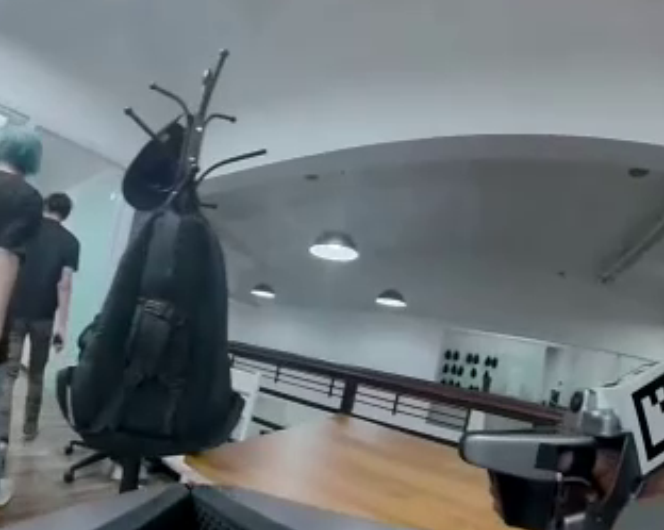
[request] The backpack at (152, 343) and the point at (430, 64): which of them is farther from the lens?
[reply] The point at (430, 64), I'd say.
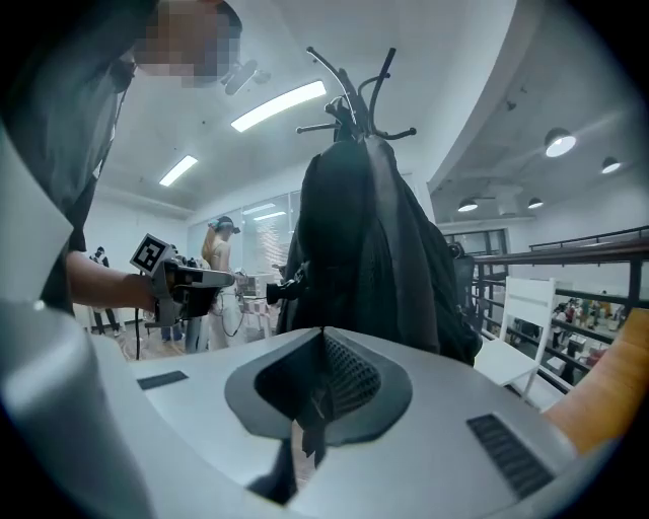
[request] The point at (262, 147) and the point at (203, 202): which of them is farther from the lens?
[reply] The point at (203, 202), I'd say.
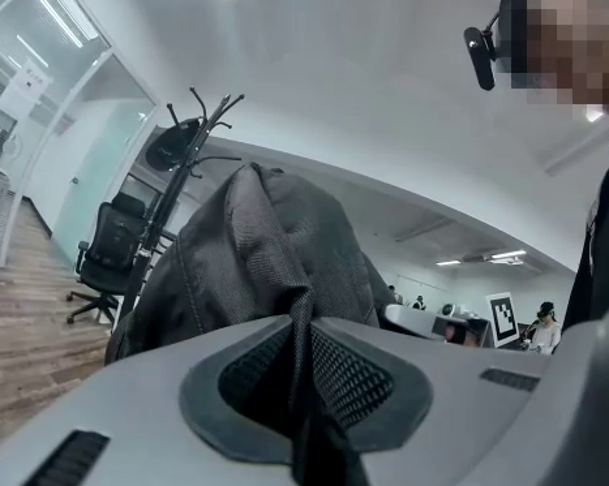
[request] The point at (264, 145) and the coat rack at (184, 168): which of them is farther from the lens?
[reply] The point at (264, 145), I'd say.
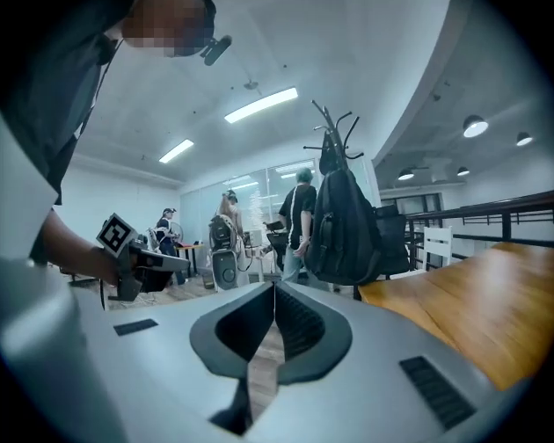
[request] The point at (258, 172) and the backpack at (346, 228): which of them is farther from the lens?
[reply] The point at (258, 172), I'd say.
